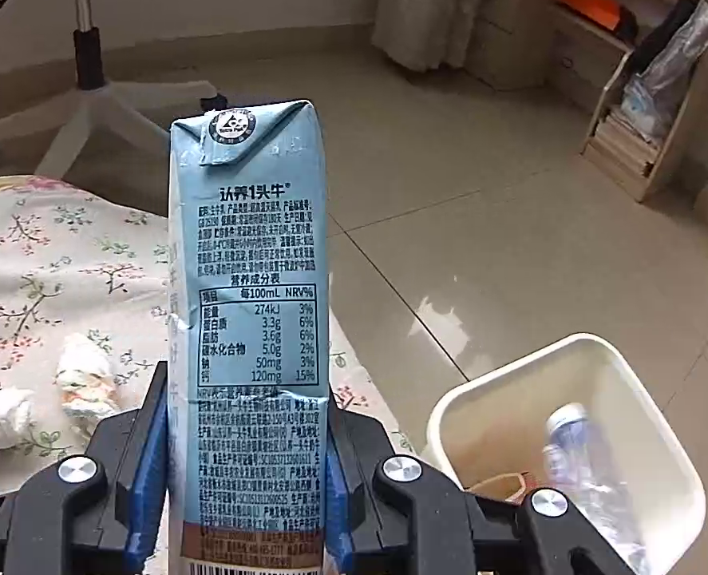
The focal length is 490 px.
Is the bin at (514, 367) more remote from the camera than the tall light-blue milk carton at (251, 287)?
Yes

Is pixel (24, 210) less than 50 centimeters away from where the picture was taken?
Yes

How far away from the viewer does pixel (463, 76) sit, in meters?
1.51 meters

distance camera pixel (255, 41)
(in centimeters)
128 centimeters

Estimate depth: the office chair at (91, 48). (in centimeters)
70 centimeters

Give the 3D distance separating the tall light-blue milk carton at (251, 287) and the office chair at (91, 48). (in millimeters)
856 millimeters

